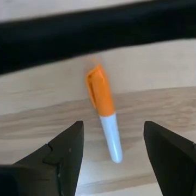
The gripper's remaining advance to be level with the orange-capped marker at (104, 111) is 0.8 in.
Getting the TCP in line with the orange-capped marker at (104, 111) takes 0.3 in left and 0.1 in up.
